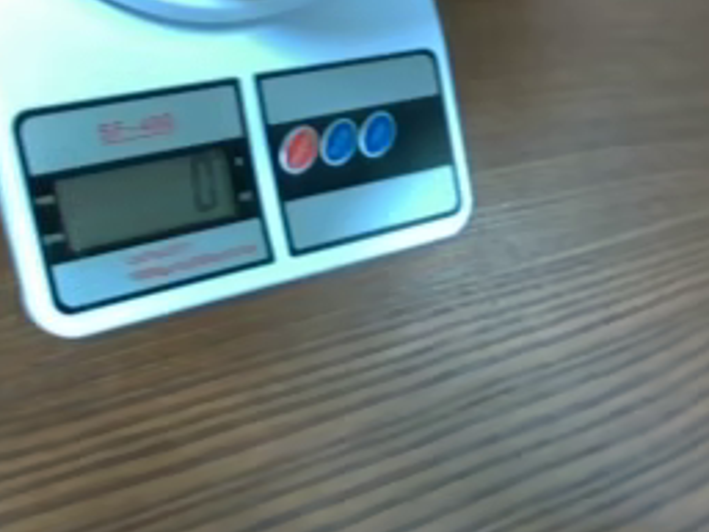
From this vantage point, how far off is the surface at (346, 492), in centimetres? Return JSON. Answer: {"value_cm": 28.7}
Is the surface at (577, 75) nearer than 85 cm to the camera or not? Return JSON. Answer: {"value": true}
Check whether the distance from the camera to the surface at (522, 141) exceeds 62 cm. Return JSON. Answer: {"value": false}
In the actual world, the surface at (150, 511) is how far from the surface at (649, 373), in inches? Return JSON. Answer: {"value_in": 8.1}
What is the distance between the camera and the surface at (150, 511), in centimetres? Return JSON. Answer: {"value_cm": 25.4}
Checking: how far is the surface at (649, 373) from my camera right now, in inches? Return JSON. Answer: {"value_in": 14.1}
